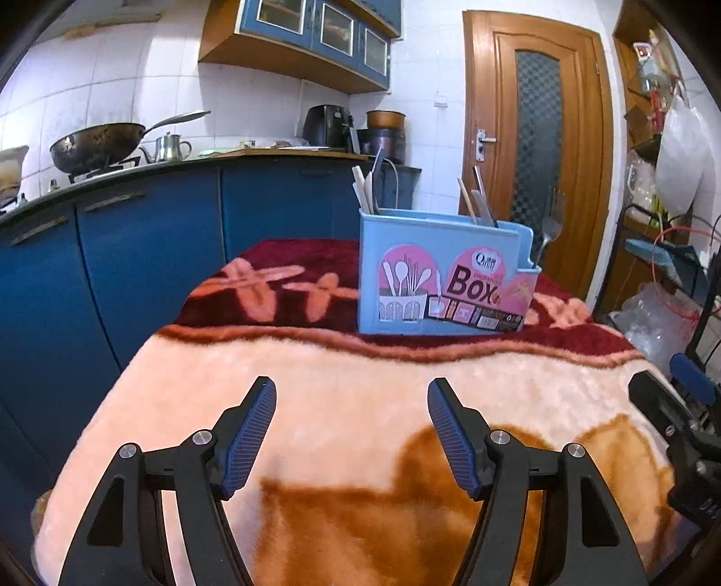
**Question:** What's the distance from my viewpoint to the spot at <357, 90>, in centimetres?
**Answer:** 138.4 cm.

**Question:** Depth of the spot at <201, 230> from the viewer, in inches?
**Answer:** 23.8 in.

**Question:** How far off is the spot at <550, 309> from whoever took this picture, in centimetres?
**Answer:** 32.4 cm.

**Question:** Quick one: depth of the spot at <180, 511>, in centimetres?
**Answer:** 4.2 cm.

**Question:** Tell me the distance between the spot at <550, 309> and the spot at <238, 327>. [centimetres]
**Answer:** 39.6 cm.

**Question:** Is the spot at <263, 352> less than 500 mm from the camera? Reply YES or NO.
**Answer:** YES.

